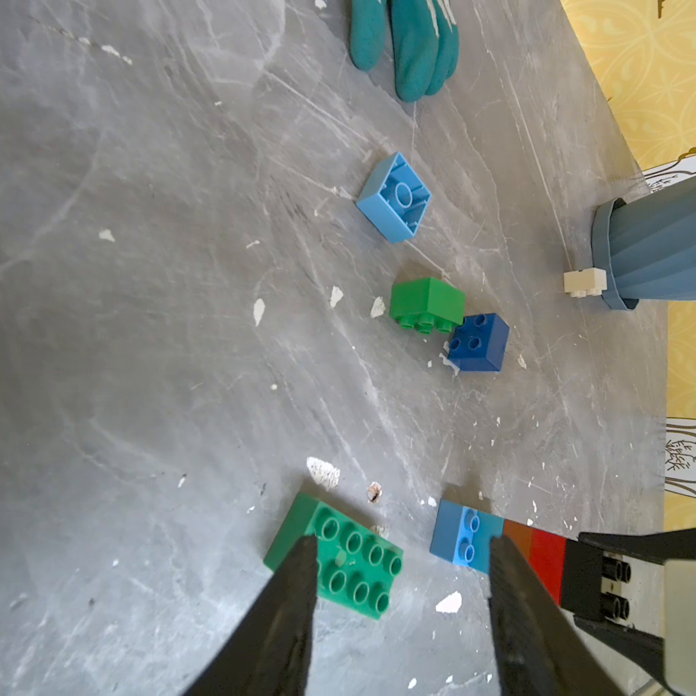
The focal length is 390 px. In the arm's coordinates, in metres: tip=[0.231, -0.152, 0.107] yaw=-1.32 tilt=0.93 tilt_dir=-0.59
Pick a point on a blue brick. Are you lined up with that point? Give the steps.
Blue brick: pixel (392, 201)
Where the gripper would land if it went straight down: (233, 483)
Error right in the image ≈ 0.074 m
Error up in the image ≈ 0.132 m
Image right, in the arm's axes = (cos(yaw), sin(yaw)) = (cos(-1.32), sin(-1.32)) = (0.248, -0.969)
Image up, in the arm's axes = (-sin(yaw), cos(yaw)) = (0.969, 0.248)
Move = error right × image right + error up × image up = 0.074 × (0.248, -0.969) + 0.132 × (0.969, 0.248) = (0.146, -0.039) m
Goal = tip + move = (0.231, -0.152) + (0.146, -0.039) = (0.377, -0.191) m
Length of the move = √(0.146² + (-0.039)²) = 0.151 m
Lined up (within 0.02 m)? 0.151 ≥ 0.02, so no
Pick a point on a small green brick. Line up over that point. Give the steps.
Small green brick: pixel (427, 303)
Where the gripper would land if it went straight down: (233, 483)
Error right in the image ≈ 0.089 m
Error up in the image ≈ 0.079 m
Image right, in the arm's axes = (cos(yaw), sin(yaw)) = (cos(-1.32), sin(-1.32)) = (0.248, -0.969)
Image up, in the arm's axes = (-sin(yaw), cos(yaw)) = (0.969, 0.248)
Move = error right × image right + error up × image up = 0.089 × (0.248, -0.969) + 0.079 × (0.969, 0.248) = (0.099, -0.067) m
Goal = tip + move = (0.231, -0.152) + (0.099, -0.067) = (0.330, -0.219) m
Length of the move = √(0.099² + (-0.067)²) = 0.120 m
Lined up before the move (within 0.02 m)? 0.120 ≥ 0.02, so no
